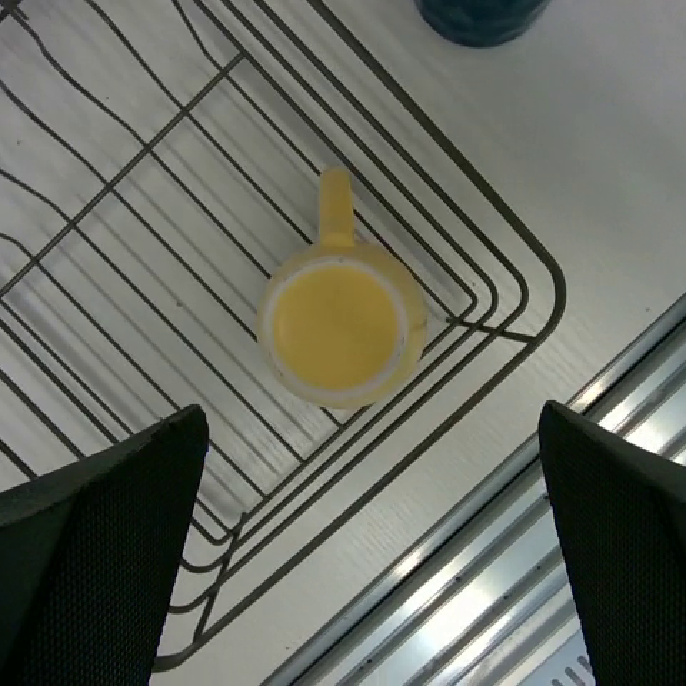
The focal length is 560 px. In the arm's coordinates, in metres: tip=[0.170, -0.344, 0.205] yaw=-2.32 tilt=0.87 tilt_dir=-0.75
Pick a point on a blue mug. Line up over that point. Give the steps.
Blue mug: pixel (469, 22)
Going straight down, the gripper lands at: (369, 393)
Offset right in the picture ≈ 0.055 m
Offset up in the picture ≈ 0.192 m
Picture right, in the arm's axes = (cos(yaw), sin(yaw)) = (cos(-2.32), sin(-2.32)) = (-0.681, -0.732)
Picture up, in the arm's axes = (-sin(yaw), cos(yaw)) = (0.732, -0.681)
Move = offset right · picture right + offset up · picture up = 0.055 · (-0.681, -0.732) + 0.192 · (0.732, -0.681) = (0.103, -0.171) m
New position = tip + move = (0.170, -0.344) + (0.103, -0.171) = (0.273, -0.515) m
Length of the move = √(0.103² + (-0.171)²) = 0.200 m
Lined up before moving (within 0.02 m)? 0.200 ≥ 0.02, so no
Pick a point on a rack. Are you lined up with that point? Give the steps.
Rack: pixel (113, 179)
Going straight down, the gripper lands at: (369, 393)
Offset right in the picture ≈ -0.153 m
Offset up in the picture ≈ 0.117 m
Picture right, in the arm's axes = (cos(yaw), sin(yaw)) = (cos(-2.32), sin(-2.32)) = (-0.681, -0.732)
Picture up, in the arm's axes = (-sin(yaw), cos(yaw)) = (0.732, -0.681)
Move = offset right · picture right + offset up · picture up = -0.153 · (-0.681, -0.732) + 0.117 · (0.732, -0.681) = (0.190, 0.032) m
New position = tip + move = (0.170, -0.344) + (0.190, 0.032) = (0.360, -0.312) m
Length of the move = √(0.190² + 0.032²) = 0.193 m
Lined up (within 0.02 m)? 0.193 ≥ 0.02, so no
